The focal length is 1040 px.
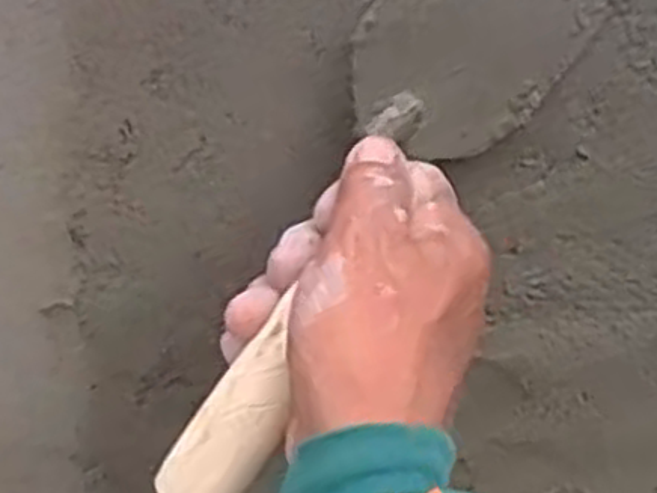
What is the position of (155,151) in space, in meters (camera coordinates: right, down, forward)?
(-0.072, -0.040, 0.431)

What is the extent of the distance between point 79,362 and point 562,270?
230 mm

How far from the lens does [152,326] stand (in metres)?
0.484

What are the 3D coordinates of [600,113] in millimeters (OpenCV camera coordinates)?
(115, -56, 436)

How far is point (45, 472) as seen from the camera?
0.534m

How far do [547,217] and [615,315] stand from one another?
0.230 feet

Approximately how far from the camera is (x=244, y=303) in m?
0.385

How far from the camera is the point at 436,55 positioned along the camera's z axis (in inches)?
15.44

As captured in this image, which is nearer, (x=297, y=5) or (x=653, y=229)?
(x=297, y=5)

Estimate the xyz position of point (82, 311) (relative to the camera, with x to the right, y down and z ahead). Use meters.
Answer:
(-0.112, 0.029, 0.474)

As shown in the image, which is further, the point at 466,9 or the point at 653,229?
the point at 653,229

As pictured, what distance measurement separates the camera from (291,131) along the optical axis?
16.98 inches

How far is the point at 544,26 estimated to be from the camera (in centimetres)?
40.0

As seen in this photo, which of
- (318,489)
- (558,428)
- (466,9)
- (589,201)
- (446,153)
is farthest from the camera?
(558,428)

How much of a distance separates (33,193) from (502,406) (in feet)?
0.835

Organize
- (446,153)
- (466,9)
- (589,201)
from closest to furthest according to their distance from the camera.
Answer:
(466,9), (446,153), (589,201)

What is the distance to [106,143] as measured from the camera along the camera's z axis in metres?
0.428

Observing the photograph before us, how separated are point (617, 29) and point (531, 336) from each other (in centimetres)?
16.3

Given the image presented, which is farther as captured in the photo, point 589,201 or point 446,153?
point 589,201

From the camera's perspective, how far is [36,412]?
50.5 centimetres

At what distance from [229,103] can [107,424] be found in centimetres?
18.8

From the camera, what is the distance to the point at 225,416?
0.376 meters

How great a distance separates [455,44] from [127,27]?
0.416 ft
